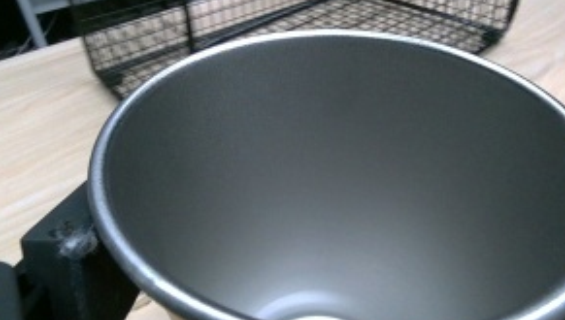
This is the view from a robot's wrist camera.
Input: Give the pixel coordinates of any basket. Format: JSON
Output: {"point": [268, 0]}
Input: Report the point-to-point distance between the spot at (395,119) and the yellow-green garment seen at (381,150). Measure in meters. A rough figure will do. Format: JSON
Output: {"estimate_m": null}
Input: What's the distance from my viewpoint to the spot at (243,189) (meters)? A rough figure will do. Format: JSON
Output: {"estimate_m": 0.11}
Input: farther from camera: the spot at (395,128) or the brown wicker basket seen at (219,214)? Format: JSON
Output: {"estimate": null}
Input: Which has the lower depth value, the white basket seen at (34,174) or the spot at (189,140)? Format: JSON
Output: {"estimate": null}
